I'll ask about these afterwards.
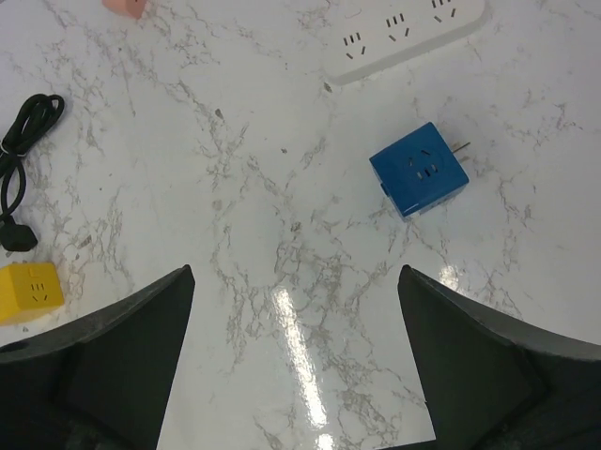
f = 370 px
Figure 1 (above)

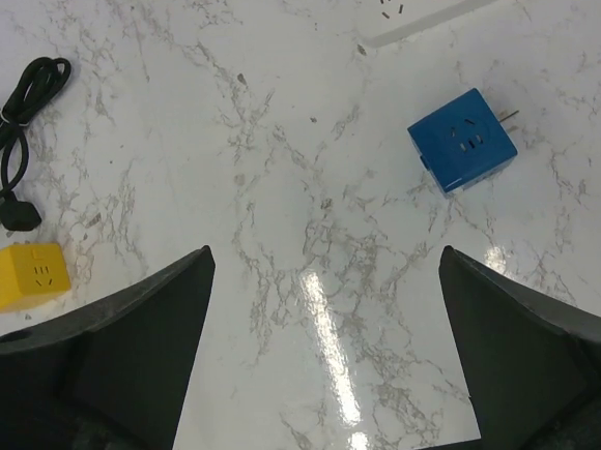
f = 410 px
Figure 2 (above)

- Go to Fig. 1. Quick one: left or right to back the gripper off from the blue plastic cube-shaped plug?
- Left.
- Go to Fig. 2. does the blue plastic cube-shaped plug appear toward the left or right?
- Right.
